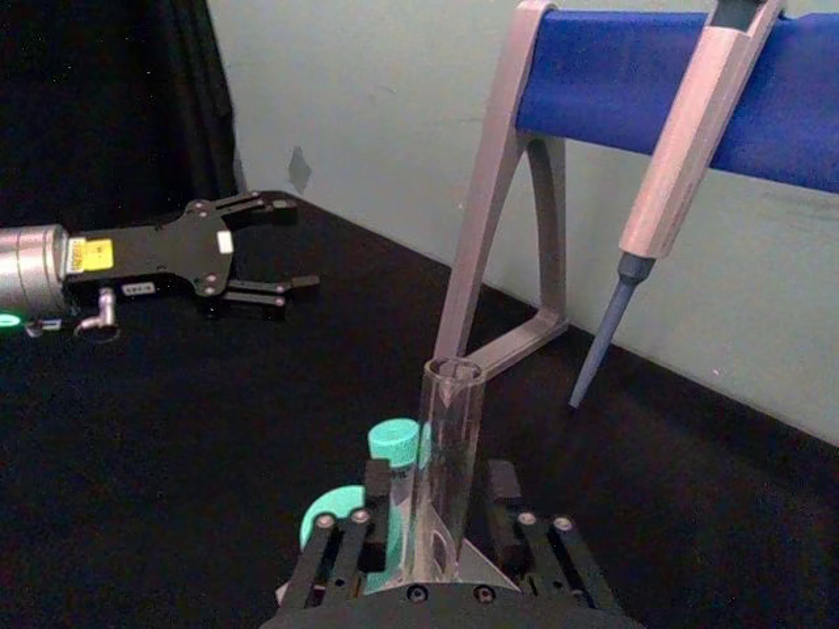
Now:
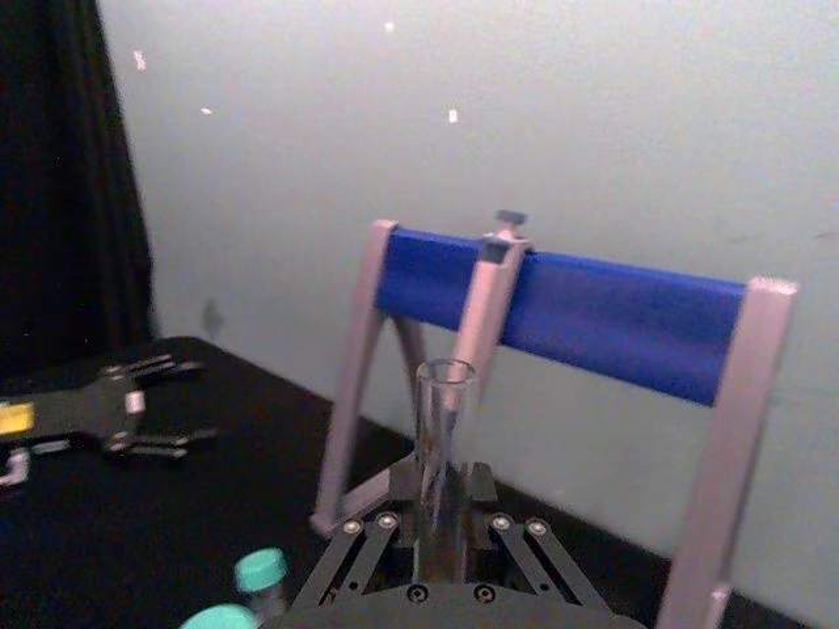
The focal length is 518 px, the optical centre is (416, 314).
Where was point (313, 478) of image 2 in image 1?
[421, 341]
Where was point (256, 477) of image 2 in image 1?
[358, 337]
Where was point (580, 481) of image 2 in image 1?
[750, 361]
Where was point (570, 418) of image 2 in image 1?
[752, 283]
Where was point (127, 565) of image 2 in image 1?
[231, 419]
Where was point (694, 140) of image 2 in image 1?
out of view
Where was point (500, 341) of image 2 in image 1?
[710, 164]
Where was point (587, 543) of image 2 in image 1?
[755, 432]
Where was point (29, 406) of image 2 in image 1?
[111, 242]
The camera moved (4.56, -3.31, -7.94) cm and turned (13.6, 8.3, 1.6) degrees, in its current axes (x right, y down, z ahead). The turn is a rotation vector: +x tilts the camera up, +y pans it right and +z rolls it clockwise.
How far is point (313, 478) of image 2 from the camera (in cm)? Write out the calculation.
Same point in image 1: (421, 341)
Lens distortion: small
Corrected for the turn = (421, 341) rotated by (-13.6, -8.3, -1.6) degrees = (346, 470)
Parallax in x = 346 - 313 = 33 px
Pixels from centre = 346 - 416 = -70 px
Depth = (focal length * move right - pixels from centre * move ahead) / parallax = (518 * 4.56 - (-70) * (-7.94)) / 33 = (2362.08 - 555.8) / 33 = 1806.28 / 33 = 54.7 cm
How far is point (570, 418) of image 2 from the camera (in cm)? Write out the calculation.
Same point in image 1: (752, 283)
Lens distortion: small
Corrected for the turn = (752, 283) rotated by (-13.6, -8.3, -1.6) degrees = (658, 397)
Parallax in x = 658 - 570 = 88 px
Pixels from centre = 658 - 416 = 242 px
Depth = (focal length * move right - pixels from centre * move ahead) / parallax = (518 * 4.56 - 242 * (-7.94)) / 88 = (2362.08 - (-1921.48)) / 88 = 4283.56 / 88 = 48.7 cm
